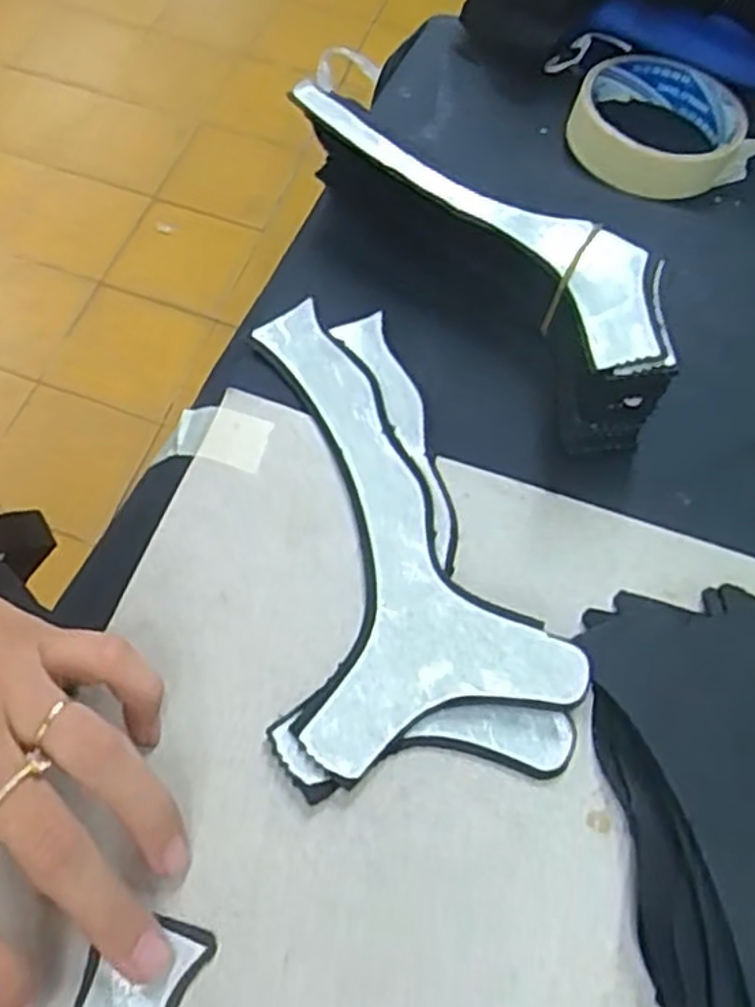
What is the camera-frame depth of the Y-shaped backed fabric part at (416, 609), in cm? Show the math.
Edges: (308, 300), (327, 795)
Physical size parallel to the image plane ≈ 18.4 cm
Apparent size = √((327 - 308)² + (795 - 300)²) = 495 px
Focal length ≈ 830 px
Distance from the camera = focal length · physical size / apparent size = 830 · 18.4 / 495 = 30.9 cm
